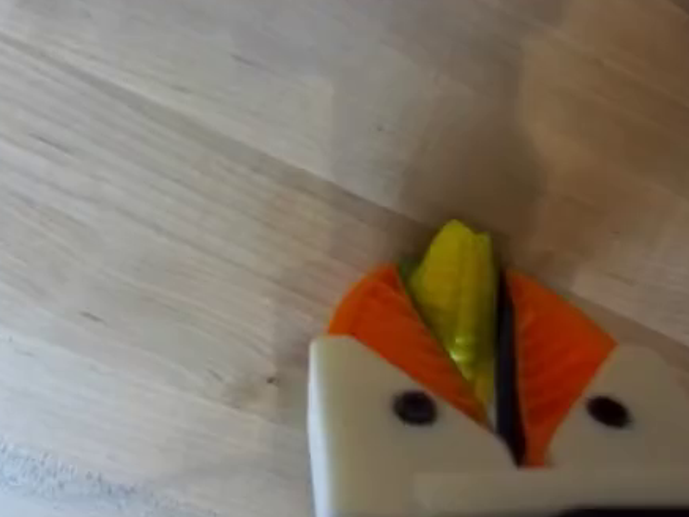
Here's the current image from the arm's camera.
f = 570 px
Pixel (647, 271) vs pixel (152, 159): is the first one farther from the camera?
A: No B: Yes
B: Yes
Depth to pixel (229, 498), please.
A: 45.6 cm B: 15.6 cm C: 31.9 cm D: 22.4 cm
D: 22.4 cm
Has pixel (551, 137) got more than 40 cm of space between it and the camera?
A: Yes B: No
B: No
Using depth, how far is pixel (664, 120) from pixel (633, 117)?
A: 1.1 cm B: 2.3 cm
A: 1.1 cm
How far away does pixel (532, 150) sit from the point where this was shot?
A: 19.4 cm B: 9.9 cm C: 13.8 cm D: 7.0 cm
A: 19.4 cm
